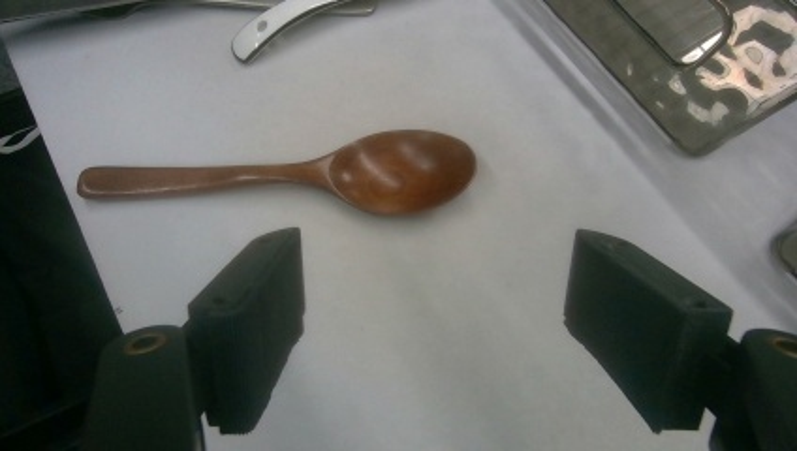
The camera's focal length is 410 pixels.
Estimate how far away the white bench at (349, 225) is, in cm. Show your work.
Real size ≈ 33.1 cm
Endpoints: (81, 225), (784, 225)
Apparent size = 784 - 81 = 703 px
Distance from the camera = focal length · real size / apparent size = 410 · 33.1 / 703 = 19.3 cm
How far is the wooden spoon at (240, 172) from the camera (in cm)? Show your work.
Real size ≈ 18.1 cm
Endpoints: (81, 172), (474, 172)
Apparent size = 474 - 81 = 393 px
Distance from the camera = focal length · real size / apparent size = 410 · 18.1 / 393 = 18.9 cm
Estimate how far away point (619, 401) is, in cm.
17.1
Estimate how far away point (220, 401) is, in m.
0.069
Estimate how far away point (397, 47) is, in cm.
21.9
